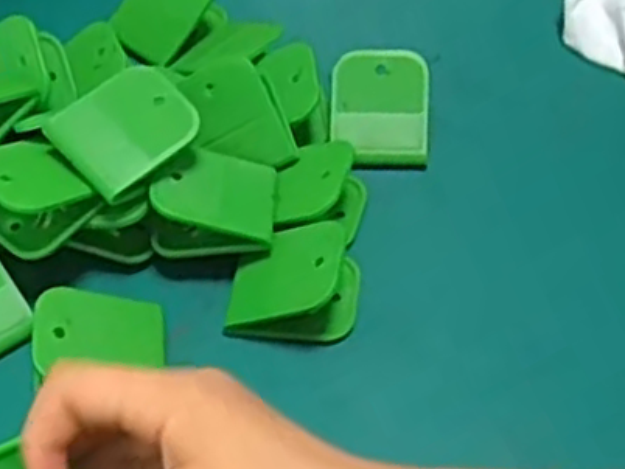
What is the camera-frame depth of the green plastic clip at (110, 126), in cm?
40.0
